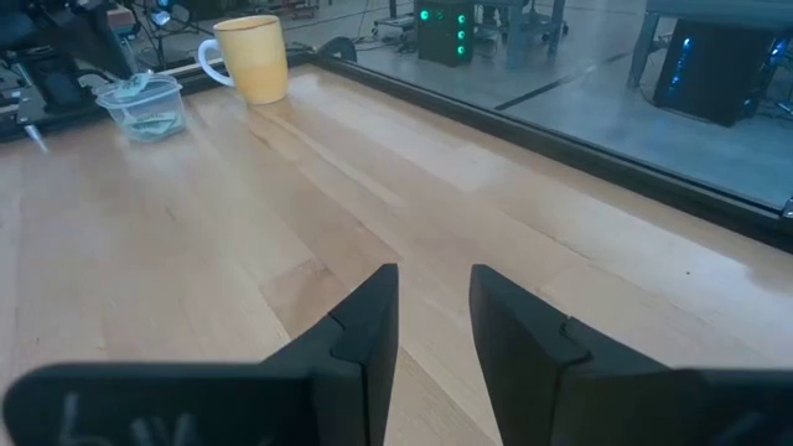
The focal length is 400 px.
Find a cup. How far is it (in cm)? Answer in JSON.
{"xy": [249, 37], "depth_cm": 51.1}
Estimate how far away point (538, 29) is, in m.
3.279
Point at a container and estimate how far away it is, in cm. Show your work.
Location: (141, 99)
Endpoints: (133, 77), (154, 140)
Size in pixels = √((154 − 133)² + (140 − 77)²) = 66 px
Physical size ≈ 8.0 cm
Depth = focal length × physical size / size in pixels = 400 × 8.0 / 66 = 48.5 cm
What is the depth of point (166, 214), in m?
0.366
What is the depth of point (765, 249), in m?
0.274
